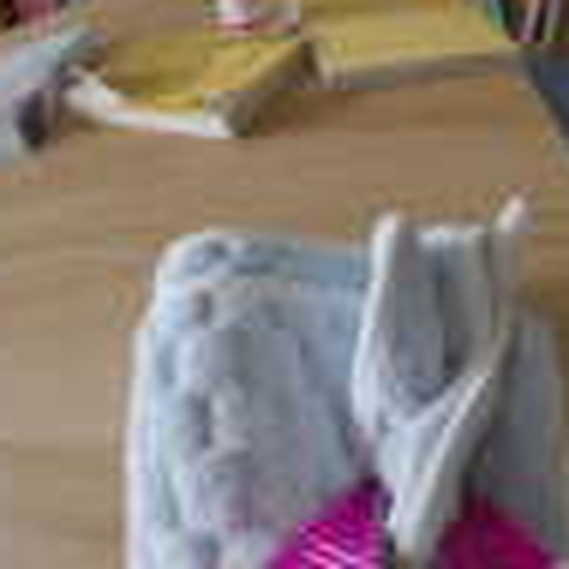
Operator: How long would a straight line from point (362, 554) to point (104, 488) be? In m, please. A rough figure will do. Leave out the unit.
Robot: 0.18
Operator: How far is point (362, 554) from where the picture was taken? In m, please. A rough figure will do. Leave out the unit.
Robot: 0.11
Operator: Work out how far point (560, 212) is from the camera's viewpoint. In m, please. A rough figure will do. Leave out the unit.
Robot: 0.30
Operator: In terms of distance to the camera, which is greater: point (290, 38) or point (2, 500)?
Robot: point (290, 38)
